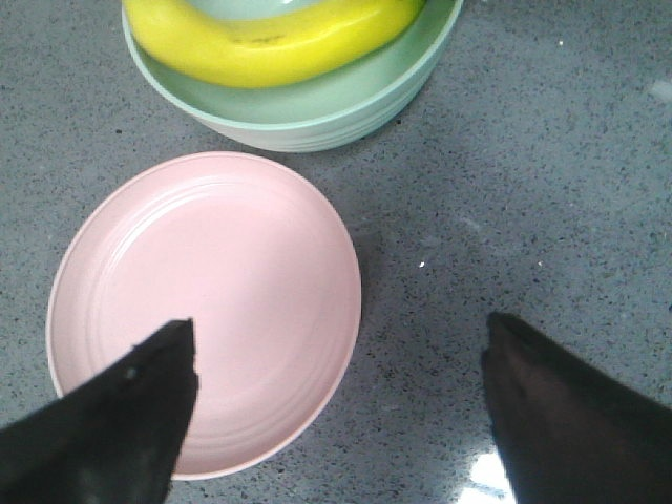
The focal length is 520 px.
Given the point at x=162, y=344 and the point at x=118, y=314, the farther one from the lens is the point at x=118, y=314.
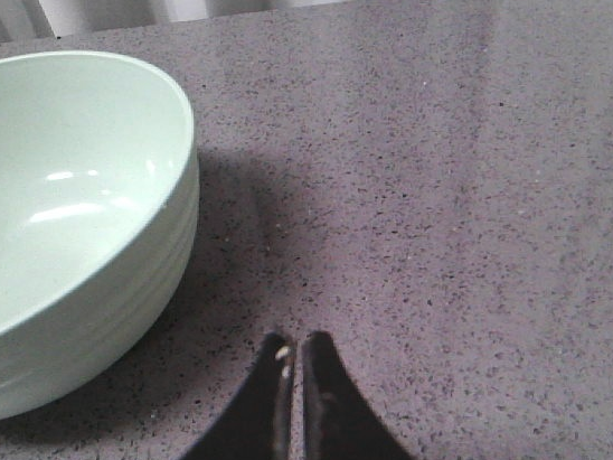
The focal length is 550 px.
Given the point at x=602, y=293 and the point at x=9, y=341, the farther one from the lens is the point at x=602, y=293.
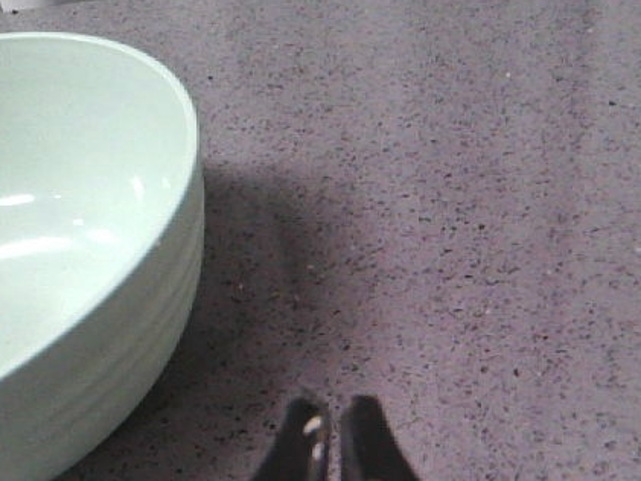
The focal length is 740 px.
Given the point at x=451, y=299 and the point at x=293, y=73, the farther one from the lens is the point at x=293, y=73.
